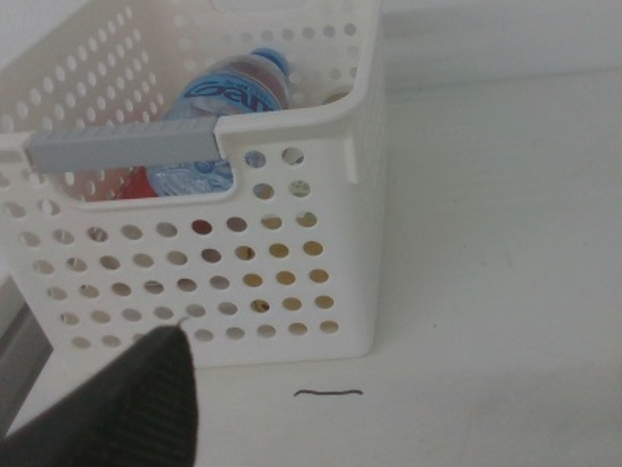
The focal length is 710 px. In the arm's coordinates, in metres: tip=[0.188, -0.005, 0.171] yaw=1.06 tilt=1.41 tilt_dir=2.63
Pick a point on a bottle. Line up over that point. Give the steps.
Bottle: pixel (240, 86)
Spot straight below the gripper: below the image
Offset right in the image ≈ -0.088 m
Offset up in the image ≈ 0.281 m
Image right, in the arm's axes = (cos(yaw), sin(yaw)) = (cos(1.06), sin(1.06)) = (0.489, 0.872)
Image up, in the arm's axes = (-sin(yaw), cos(yaw)) = (-0.872, 0.489)
Move = offset right × image right + offset up × image up = -0.088 × (0.489, 0.872) + 0.281 × (-0.872, 0.489) = (-0.288, 0.061) m
Target = tip + move = (0.188, -0.005) + (-0.288, 0.061) = (-0.100, 0.056) m
Distance to move = √((-0.288)² + 0.061²) = 0.294 m
Lined up to begin with (within 0.02 m)? 0.294 ≥ 0.02, so no
